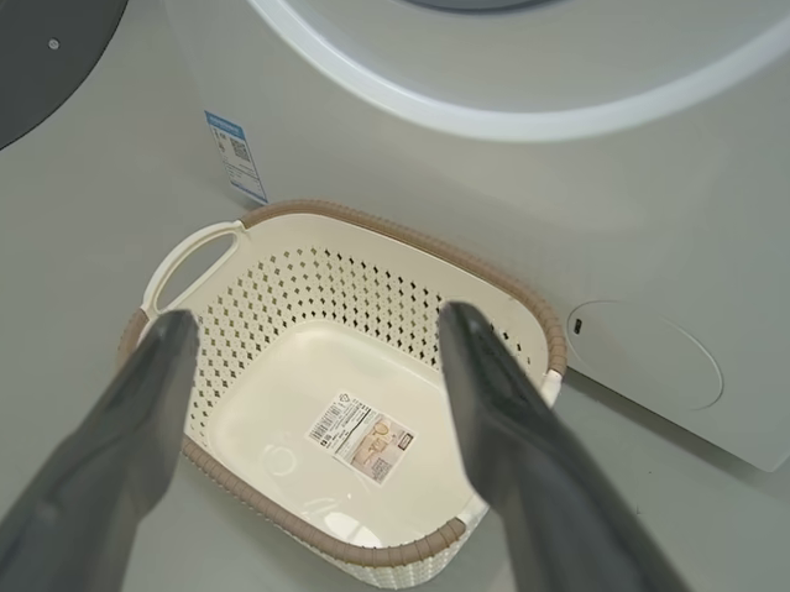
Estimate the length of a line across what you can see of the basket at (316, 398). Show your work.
Physical span ≈ 22.9 cm
Endpoints: (251, 507), (417, 233)
Apparent span = √((417 - 251)² + (507 - 233)²) = 320 px
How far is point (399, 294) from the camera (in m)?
0.512
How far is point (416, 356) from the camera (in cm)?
53.4
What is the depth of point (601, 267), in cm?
39.1
